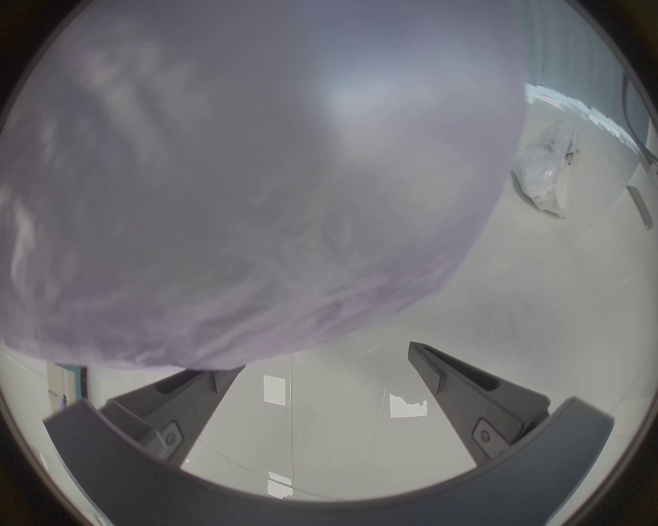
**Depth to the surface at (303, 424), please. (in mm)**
Its depth is about 172 millimetres.

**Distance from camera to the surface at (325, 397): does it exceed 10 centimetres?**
Yes

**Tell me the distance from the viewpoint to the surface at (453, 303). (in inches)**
6.9 inches, roughly.

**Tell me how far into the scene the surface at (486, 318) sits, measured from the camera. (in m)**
Somewhere near 0.153 metres.

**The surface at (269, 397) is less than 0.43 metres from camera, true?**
Yes

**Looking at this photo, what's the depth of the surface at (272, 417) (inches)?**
Roughly 7.2 inches from the viewpoint.

